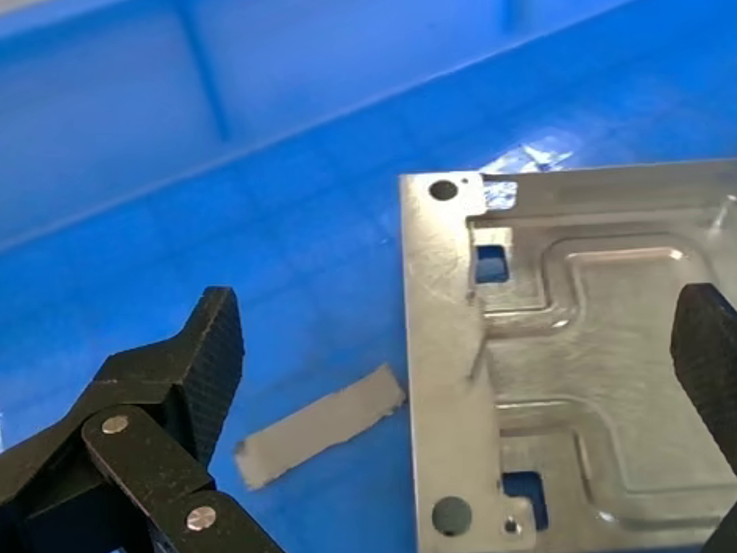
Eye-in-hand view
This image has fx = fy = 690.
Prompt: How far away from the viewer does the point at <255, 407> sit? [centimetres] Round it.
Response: About 25 cm from the camera.

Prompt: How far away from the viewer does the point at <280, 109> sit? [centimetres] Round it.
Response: About 33 cm from the camera.

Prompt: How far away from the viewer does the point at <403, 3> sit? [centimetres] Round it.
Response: About 31 cm from the camera.

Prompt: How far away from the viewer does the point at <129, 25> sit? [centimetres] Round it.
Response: About 27 cm from the camera.

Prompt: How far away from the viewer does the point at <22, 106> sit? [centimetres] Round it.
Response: About 27 cm from the camera.

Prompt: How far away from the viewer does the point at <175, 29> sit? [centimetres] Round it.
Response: About 28 cm from the camera.

